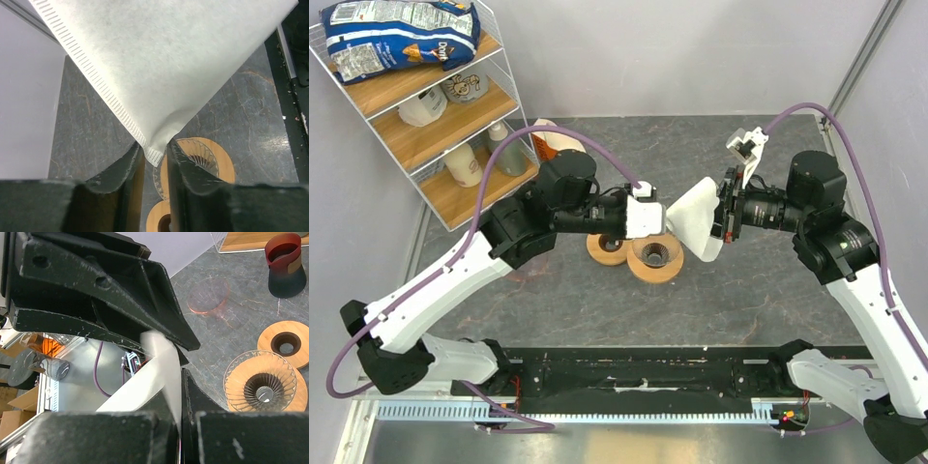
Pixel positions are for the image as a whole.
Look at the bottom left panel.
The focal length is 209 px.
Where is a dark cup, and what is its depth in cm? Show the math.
Pixel: (285, 265)
Edges: (268, 267), (301, 263)
Apparent size = sqrt((301 - 268)^2 + (267 - 263)^2) = 33 px
Actual size ≈ 7.0 cm
Distance from the camera = focal length * actual size / apparent size = 209 * 7.0 / 33 = 44.3 cm
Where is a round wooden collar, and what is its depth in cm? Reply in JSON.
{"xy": [301, 393], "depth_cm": 29.5}
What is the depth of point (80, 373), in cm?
79.9
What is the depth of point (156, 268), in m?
0.174
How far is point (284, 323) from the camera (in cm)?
47.8
